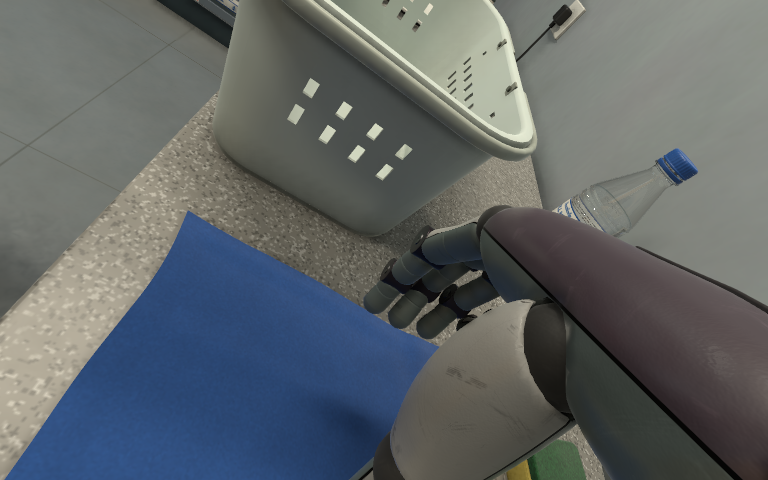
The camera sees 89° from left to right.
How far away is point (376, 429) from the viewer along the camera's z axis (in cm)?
27.7

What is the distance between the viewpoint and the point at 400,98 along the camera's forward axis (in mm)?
259

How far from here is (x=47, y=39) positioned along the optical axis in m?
1.36

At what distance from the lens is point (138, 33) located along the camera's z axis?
1.62 meters

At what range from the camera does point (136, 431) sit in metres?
0.20

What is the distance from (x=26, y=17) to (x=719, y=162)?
1.98 meters

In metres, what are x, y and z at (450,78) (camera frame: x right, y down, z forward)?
(0.088, -0.213, 0.520)

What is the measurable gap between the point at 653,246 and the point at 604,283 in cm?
50.9

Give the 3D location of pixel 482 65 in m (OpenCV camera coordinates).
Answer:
(0.114, -0.202, 0.457)

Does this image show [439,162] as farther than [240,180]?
No

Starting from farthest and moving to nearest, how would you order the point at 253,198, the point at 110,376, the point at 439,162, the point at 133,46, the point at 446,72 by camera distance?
the point at 133,46
the point at 446,72
the point at 253,198
the point at 439,162
the point at 110,376

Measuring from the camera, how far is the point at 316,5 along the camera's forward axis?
21.3 cm

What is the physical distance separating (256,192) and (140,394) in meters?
0.18

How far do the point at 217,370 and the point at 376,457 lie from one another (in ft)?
0.54

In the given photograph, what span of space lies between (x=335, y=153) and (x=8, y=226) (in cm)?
115.7

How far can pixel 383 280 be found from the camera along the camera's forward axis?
204 mm

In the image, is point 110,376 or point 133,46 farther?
point 133,46

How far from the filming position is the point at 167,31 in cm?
173.2

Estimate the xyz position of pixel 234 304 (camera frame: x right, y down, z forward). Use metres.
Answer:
(-0.101, 0.043, 0.266)

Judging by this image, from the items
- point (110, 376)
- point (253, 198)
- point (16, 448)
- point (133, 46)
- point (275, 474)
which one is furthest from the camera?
point (133, 46)

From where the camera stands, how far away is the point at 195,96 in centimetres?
162.0

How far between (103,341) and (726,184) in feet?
1.98

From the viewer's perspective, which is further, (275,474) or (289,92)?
(289,92)
